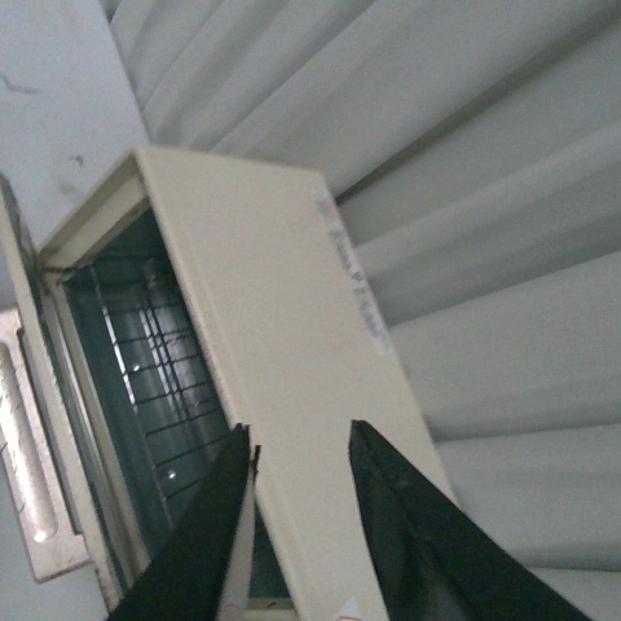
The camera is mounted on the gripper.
how far till the fingertips are even with the oven at pixel [265, 283] -> 0.230 m
